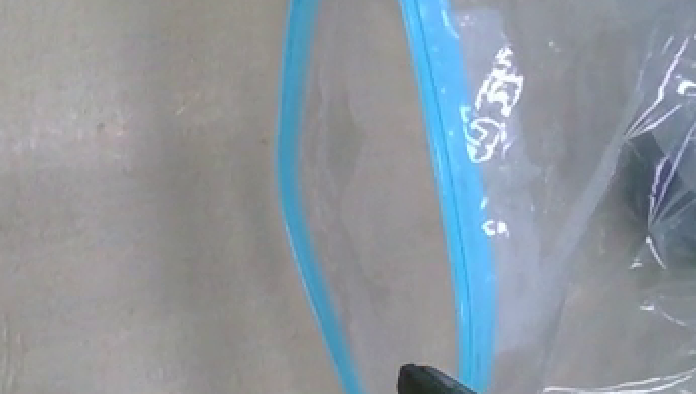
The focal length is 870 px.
What depth would a depth sensor at the camera report for the spot at (x=292, y=57)?
1: 28.3 cm 2: 13.0 cm
Answer:
1
From where the camera stands, is the spot at (x=457, y=246) or the spot at (x=280, y=183) closer?
1: the spot at (x=280, y=183) 2: the spot at (x=457, y=246)
Answer:
2
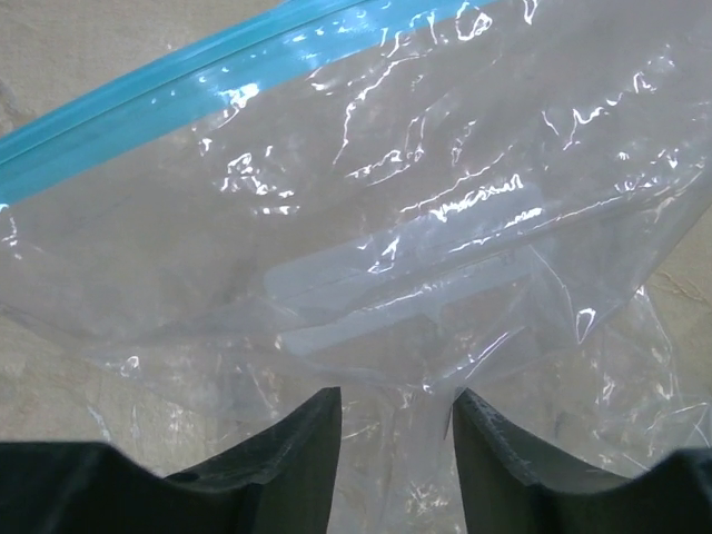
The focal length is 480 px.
What depth would a depth sensor at the camera report for the spot at (x=620, y=417)?
1: 20.5 cm 2: 5.4 cm 3: 8.4 cm 4: 13.1 cm
Answer:
1
From where the camera stands, is the spot at (x=490, y=395) or the spot at (x=110, y=169) closer?
1: the spot at (x=490, y=395) 2: the spot at (x=110, y=169)
Answer:
2
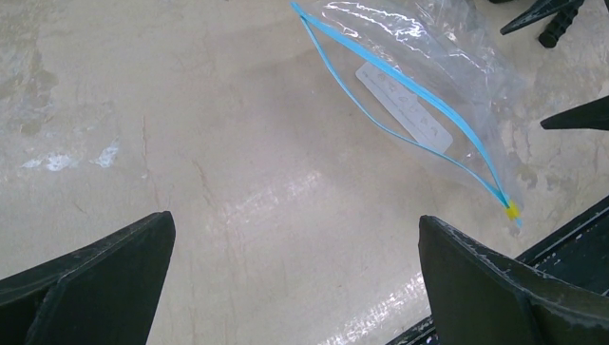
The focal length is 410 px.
What depth would a depth sensor at the camera report for the spot at (x=248, y=119)?
1: 38.2 cm 2: 72.2 cm
Answer:
1
From where the camera stands, is the spot at (x=420, y=11) or the spot at (x=119, y=55) closer?
1: the spot at (x=119, y=55) 2: the spot at (x=420, y=11)
Answer:
1
